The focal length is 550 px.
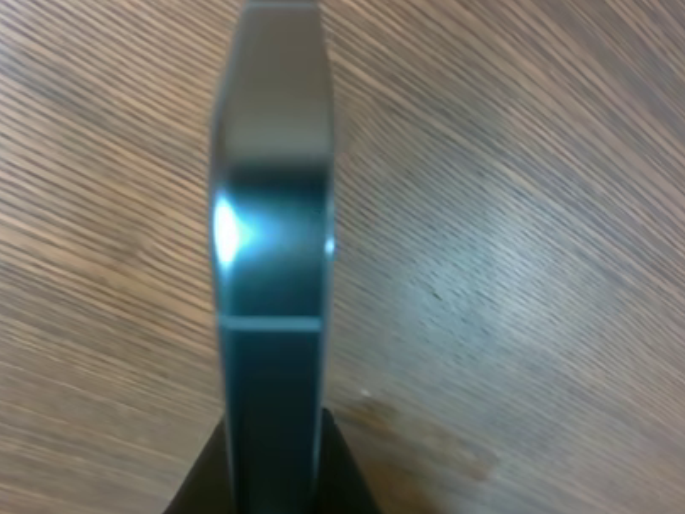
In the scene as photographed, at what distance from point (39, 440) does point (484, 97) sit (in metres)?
0.19

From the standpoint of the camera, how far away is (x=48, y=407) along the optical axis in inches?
7.03

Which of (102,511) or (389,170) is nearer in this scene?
(389,170)

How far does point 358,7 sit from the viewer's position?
0.16 meters

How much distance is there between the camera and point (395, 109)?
173mm

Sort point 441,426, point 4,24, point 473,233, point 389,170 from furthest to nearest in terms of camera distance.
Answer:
point 441,426
point 473,233
point 389,170
point 4,24

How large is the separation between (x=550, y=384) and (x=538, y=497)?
0.226ft

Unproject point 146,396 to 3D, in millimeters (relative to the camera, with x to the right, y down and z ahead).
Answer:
(-69, 49, 188)

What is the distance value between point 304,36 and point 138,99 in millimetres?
106

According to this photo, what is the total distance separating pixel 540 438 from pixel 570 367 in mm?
38

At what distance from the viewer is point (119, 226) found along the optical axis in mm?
161

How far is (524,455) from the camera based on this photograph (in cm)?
25.9

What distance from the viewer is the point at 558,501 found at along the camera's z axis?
0.28m

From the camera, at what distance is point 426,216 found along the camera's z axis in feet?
0.63

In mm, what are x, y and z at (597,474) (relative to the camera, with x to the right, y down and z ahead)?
(122, 104, 281)

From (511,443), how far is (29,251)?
0.692ft

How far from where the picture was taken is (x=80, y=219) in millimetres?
157

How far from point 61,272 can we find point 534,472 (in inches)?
8.85

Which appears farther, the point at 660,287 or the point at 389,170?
the point at 660,287

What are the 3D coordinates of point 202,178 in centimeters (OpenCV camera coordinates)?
(-4.3, -2.4, 16.3)

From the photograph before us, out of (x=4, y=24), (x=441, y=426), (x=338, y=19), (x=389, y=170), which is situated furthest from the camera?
(x=441, y=426)

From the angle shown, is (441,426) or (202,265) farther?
(441,426)

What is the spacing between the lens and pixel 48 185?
0.492 feet
